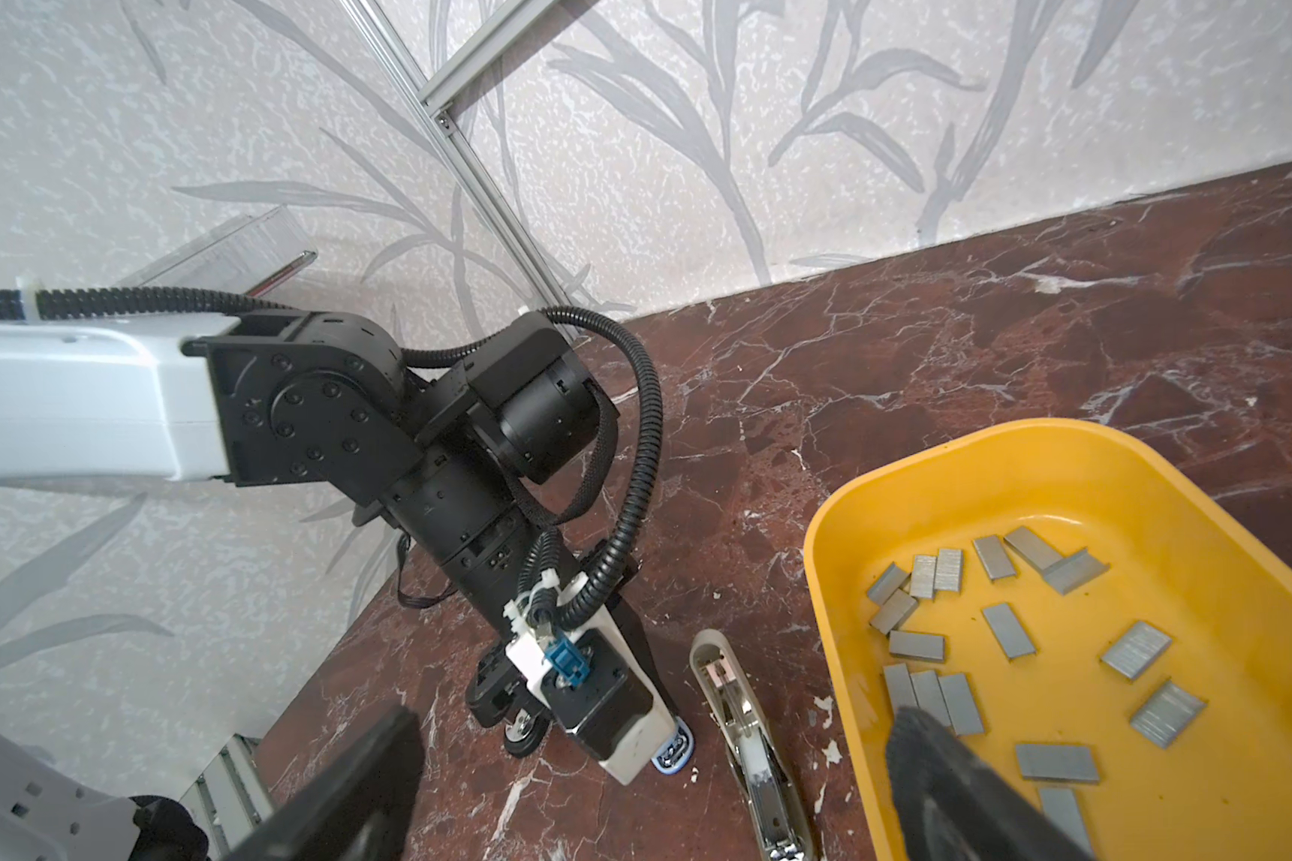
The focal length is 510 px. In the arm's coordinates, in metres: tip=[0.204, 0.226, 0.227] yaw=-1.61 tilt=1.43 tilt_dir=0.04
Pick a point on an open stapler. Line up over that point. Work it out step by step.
Open stapler: pixel (760, 776)
Spot straight below the gripper: below the image
Offset right in the image ≈ -0.047 m
Offset up in the image ≈ 0.072 m
Image right, in the arm's axes = (cos(yaw), sin(yaw)) = (cos(-1.61), sin(-1.61)) = (-0.039, -0.999)
Image up, in the arm's axes = (-sin(yaw), cos(yaw)) = (0.999, -0.039)
Move = offset right * image right + offset up * image up = -0.047 * (-0.039, -0.999) + 0.072 * (0.999, -0.039) = (0.074, 0.044) m
Target = tip + move = (0.204, 0.226) + (0.074, 0.044) = (0.278, 0.270) m
Length of the move = sqrt(0.074^2 + 0.044^2) = 0.086 m
Lined up already (within 0.02 m)? 0.086 >= 0.02, so no
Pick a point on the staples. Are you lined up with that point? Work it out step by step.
Staples: pixel (1008, 630)
Spot straight below the gripper: below the image
Offset right in the image ≈ 0.096 m
Offset up in the image ≈ 0.111 m
Image right, in the arm's axes = (cos(yaw), sin(yaw)) = (cos(-1.61), sin(-1.61)) = (-0.039, -0.999)
Image up, in the arm's axes = (-sin(yaw), cos(yaw)) = (0.999, -0.039)
Move = offset right * image right + offset up * image up = 0.096 * (-0.039, -0.999) + 0.111 * (0.999, -0.039) = (0.107, -0.100) m
Target = tip + move = (0.204, 0.226) + (0.107, -0.100) = (0.311, 0.126) m
Length of the move = sqrt(0.107^2 + (-0.100)^2) = 0.146 m
Lined up (within 0.02 m)? 0.146 >= 0.02, so no
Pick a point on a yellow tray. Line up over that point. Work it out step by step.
Yellow tray: pixel (1235, 550)
Spot straight below the gripper: below the image
Offset right in the image ≈ 0.172 m
Offset up in the image ≈ 0.087 m
Image right, in the arm's axes = (cos(yaw), sin(yaw)) = (cos(-1.61), sin(-1.61)) = (-0.039, -0.999)
Image up, in the arm's axes = (-sin(yaw), cos(yaw)) = (0.999, -0.039)
Move = offset right * image right + offset up * image up = 0.172 * (-0.039, -0.999) + 0.087 * (0.999, -0.039) = (0.080, -0.175) m
Target = tip + move = (0.204, 0.226) + (0.080, -0.175) = (0.284, 0.051) m
Length of the move = sqrt(0.080^2 + (-0.175)^2) = 0.192 m
Lined up already (within 0.02 m)? 0.192 >= 0.02, so no
